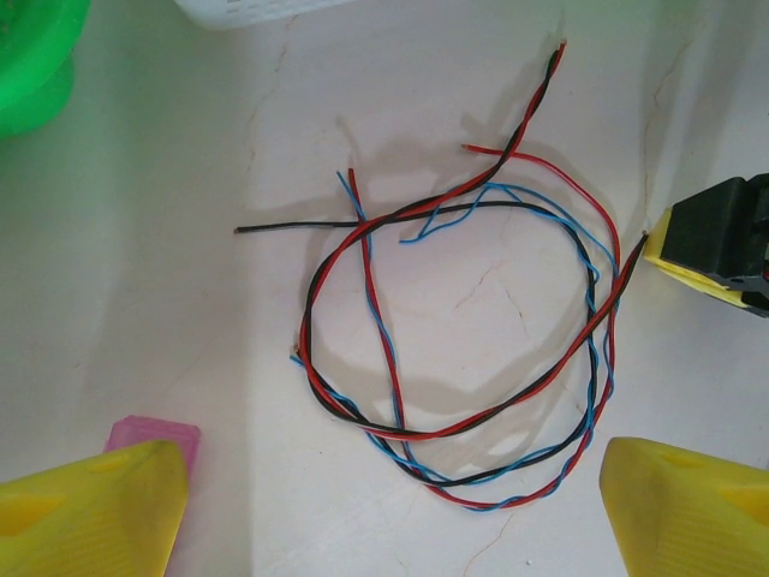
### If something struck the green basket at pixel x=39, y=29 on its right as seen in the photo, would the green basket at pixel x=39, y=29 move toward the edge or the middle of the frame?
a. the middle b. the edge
b

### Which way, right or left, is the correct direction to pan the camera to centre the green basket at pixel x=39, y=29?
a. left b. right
a

